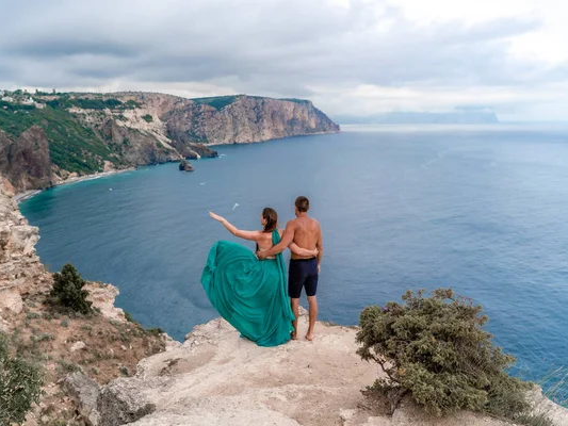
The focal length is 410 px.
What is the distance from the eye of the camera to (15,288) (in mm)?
18359

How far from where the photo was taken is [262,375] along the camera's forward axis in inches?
334

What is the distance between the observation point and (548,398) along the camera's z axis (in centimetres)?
756

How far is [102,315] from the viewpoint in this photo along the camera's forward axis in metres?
22.1

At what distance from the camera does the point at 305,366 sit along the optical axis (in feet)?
29.2

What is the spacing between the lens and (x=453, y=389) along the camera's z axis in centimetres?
602

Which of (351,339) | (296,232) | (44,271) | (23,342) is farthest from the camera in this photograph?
(44,271)

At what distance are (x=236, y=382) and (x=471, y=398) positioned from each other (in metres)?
4.43

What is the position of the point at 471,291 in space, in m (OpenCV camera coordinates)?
(17.13, 7.16, 37.63)

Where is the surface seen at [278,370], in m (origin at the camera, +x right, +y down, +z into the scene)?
(-0.11, 3.31, 8.66)

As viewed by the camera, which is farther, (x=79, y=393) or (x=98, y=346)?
(x=98, y=346)

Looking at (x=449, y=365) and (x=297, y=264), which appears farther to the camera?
(x=297, y=264)

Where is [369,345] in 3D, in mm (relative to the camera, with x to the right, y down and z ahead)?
(1523, 2372, 7353)

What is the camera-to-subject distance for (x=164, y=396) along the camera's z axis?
317 inches

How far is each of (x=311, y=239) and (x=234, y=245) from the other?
2.04m

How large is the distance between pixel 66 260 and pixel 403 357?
1956 inches

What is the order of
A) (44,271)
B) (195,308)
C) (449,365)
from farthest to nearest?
(195,308) → (44,271) → (449,365)

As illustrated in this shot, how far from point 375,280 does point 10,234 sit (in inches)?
1236

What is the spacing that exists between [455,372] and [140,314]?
34.0m

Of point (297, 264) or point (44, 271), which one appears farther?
point (44, 271)

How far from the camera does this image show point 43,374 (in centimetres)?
726

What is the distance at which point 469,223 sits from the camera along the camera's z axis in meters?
58.3

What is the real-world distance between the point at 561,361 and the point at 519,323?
4.97m
